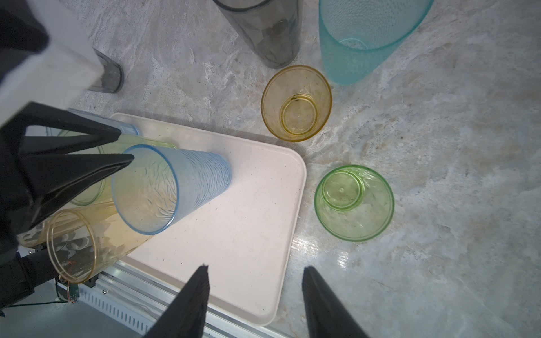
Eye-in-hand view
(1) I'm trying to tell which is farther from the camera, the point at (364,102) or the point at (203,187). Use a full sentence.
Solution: Out of the point at (364,102) and the point at (203,187), the one further from the camera is the point at (364,102).
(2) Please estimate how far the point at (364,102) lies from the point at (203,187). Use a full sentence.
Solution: The point at (364,102) and the point at (203,187) sit about 23.5 centimeters from each other.
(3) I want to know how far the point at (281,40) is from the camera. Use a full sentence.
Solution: The point at (281,40) appears at a camera distance of 20.5 centimeters.
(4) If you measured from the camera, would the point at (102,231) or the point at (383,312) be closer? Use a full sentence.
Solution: The nearer to the camera, of the point at (102,231) and the point at (383,312), is the point at (102,231).
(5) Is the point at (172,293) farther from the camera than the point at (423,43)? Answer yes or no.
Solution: Yes.
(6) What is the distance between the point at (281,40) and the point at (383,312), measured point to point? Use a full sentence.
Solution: The estimated distance from the point at (383,312) to the point at (281,40) is 35.8 centimeters.
